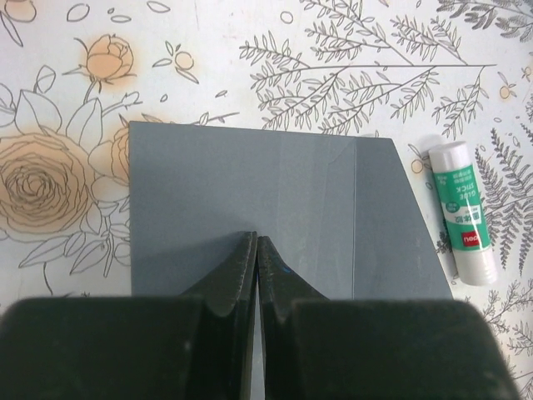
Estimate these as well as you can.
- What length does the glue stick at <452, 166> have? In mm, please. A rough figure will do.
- 83mm.
